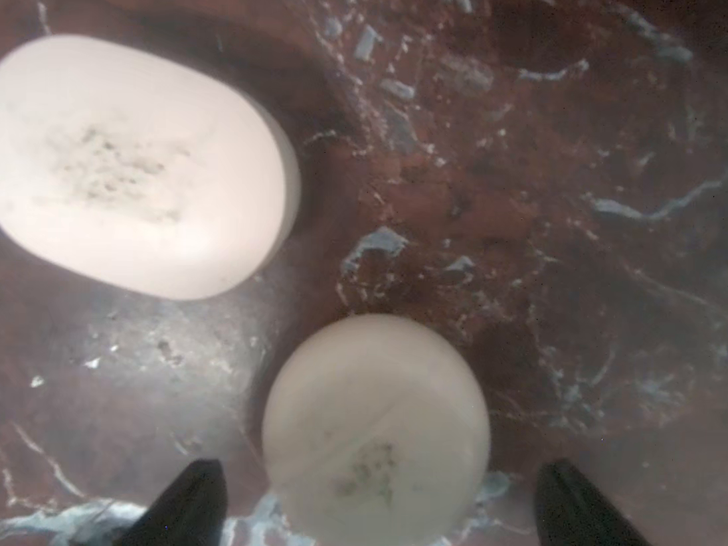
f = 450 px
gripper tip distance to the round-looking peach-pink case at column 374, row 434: 13 millimetres
